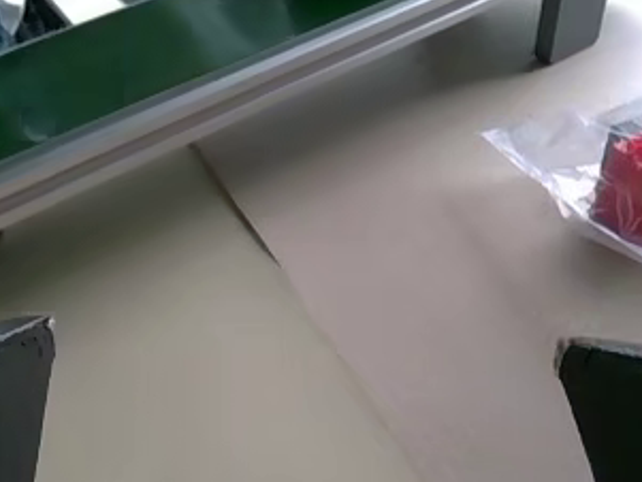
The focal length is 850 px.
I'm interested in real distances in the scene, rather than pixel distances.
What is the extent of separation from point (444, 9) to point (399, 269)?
136mm

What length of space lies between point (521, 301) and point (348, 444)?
98mm

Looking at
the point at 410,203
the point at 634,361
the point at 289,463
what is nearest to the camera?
the point at 634,361

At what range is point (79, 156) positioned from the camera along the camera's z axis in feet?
1.019

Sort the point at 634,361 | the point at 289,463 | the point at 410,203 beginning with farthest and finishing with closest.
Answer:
the point at 410,203 → the point at 289,463 → the point at 634,361

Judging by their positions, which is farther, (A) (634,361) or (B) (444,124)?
(B) (444,124)

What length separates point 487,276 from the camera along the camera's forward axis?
0.349m

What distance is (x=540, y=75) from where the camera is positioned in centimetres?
47.8

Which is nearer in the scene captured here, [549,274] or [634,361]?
[634,361]

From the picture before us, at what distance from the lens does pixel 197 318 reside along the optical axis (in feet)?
1.098

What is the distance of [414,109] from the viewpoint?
456 millimetres

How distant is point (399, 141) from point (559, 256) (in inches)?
4.33

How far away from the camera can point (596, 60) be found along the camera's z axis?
19.23 inches

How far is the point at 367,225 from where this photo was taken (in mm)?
378

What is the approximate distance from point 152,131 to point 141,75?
0.089 feet

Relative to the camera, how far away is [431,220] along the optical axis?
0.380 m

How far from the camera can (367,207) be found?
389mm

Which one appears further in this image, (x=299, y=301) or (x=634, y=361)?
(x=299, y=301)

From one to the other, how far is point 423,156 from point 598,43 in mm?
155

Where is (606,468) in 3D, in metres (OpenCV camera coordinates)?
(0.032, 0.025, 0.095)

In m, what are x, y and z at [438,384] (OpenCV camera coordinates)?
(0.042, 0.052, 0.304)

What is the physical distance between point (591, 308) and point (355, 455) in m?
0.115

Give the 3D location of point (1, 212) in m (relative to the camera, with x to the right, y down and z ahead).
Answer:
(-0.115, -0.011, 0.298)
